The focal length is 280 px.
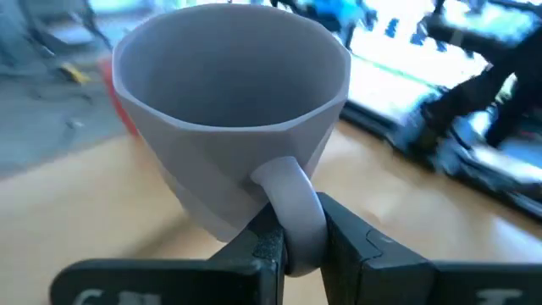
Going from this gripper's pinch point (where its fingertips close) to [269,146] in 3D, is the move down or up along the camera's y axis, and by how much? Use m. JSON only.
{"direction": "up", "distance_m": 0.022}

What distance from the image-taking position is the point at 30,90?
6.783 ft

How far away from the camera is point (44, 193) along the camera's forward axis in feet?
1.07

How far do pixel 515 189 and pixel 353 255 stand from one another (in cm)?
53.9

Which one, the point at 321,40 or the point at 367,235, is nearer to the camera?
the point at 367,235

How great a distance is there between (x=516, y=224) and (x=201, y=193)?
1.773 feet

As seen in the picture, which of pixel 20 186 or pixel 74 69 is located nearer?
pixel 20 186

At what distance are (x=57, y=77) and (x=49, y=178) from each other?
253.9 centimetres

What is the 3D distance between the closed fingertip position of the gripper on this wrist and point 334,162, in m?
0.41

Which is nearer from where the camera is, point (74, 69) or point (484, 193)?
point (484, 193)

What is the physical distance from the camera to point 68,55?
7.961 feet

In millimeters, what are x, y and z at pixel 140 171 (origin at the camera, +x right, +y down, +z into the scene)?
(-182, 22, 372)

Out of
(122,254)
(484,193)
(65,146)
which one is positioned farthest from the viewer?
(65,146)

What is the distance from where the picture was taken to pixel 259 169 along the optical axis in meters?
0.08

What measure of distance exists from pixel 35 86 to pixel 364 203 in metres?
2.68

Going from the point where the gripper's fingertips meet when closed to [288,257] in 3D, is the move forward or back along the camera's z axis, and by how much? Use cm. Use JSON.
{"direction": "back", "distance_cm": 3.1}

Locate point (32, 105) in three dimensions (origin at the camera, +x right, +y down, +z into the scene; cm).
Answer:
(-170.0, -35.4, 191.3)

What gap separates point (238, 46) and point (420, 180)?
47.4 cm

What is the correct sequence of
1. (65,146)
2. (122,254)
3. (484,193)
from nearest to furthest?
(122,254) → (484,193) → (65,146)

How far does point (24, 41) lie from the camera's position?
2.23m

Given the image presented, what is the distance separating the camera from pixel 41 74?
2.27 m

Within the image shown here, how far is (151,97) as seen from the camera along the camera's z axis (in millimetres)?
107

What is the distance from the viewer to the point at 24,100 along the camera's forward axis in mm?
1950

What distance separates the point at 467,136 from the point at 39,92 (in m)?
2.67

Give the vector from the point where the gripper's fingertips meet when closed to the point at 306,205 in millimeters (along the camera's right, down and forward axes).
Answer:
(-1, -5, -31)

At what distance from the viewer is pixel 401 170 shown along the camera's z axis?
508 mm

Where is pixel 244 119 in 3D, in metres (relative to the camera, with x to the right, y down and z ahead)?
(-0.016, -0.020, 0.148)
